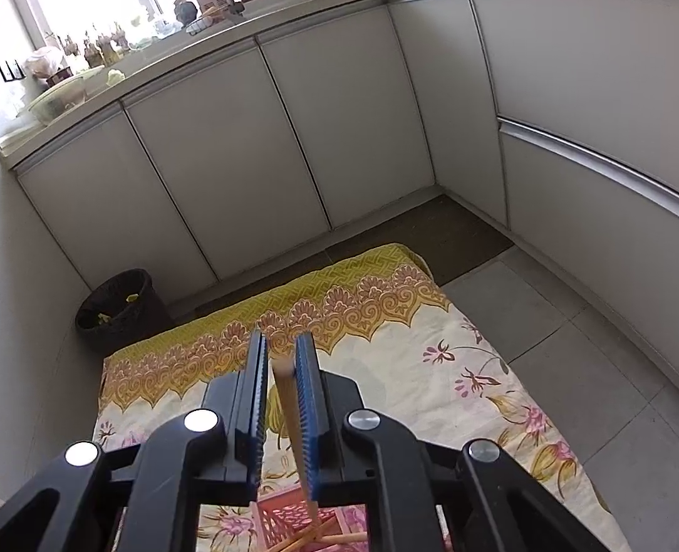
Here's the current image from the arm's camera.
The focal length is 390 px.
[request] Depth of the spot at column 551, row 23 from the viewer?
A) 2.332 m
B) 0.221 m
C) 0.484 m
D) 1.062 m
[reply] C
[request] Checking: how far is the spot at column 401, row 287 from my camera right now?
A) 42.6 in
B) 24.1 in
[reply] B
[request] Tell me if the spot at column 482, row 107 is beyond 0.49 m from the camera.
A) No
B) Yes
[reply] B
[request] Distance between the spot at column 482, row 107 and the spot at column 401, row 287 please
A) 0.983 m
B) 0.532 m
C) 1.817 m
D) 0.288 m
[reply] B
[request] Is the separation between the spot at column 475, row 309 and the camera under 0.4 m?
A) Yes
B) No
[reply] B
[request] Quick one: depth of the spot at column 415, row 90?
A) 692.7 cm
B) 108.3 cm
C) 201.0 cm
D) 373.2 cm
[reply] B
